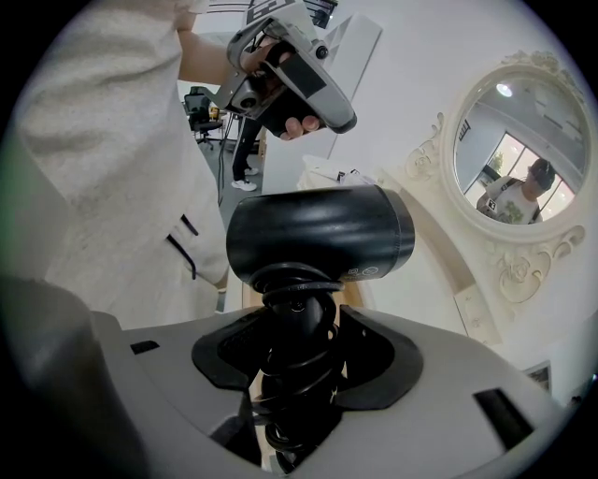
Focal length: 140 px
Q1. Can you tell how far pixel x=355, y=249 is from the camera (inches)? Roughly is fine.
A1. approximately 4 in

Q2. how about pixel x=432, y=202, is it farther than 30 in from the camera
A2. no

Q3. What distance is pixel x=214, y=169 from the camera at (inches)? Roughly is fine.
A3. approximately 65 in

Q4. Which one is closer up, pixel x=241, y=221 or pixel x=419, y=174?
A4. pixel x=241, y=221

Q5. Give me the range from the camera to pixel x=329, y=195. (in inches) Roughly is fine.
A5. approximately 4 in

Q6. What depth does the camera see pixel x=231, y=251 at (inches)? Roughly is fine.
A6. approximately 4 in

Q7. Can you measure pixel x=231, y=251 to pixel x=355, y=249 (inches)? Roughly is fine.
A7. approximately 3 in

